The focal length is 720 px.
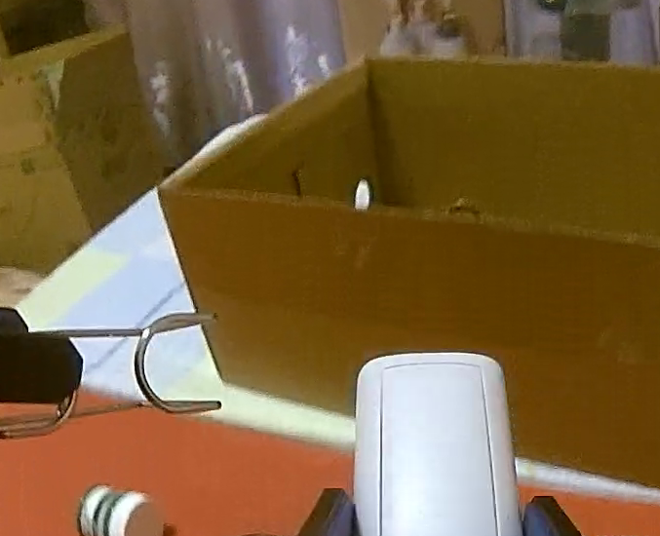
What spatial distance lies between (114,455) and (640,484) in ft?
0.91

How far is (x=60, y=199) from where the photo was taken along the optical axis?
1.22 m

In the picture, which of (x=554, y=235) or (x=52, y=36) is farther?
(x=52, y=36)

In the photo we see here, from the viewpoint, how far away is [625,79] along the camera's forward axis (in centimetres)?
40.8

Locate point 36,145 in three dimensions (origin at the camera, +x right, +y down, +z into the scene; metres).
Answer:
(-0.509, -0.216, 1.180)

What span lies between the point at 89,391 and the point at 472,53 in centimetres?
38.2

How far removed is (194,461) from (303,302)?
0.11 metres

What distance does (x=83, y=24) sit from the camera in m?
1.92

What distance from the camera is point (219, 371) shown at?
0.42 metres

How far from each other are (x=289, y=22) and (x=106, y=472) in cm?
145.9

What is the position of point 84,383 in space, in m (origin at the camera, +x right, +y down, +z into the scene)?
(-0.162, 0.072, 0.456)

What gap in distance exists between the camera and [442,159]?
0.51 meters

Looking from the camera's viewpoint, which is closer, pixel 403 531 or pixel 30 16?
pixel 403 531

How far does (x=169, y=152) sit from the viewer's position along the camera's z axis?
79.46 inches

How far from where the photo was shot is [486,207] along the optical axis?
1.676ft

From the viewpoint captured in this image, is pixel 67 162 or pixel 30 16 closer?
pixel 67 162

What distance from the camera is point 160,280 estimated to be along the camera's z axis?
1.807 feet
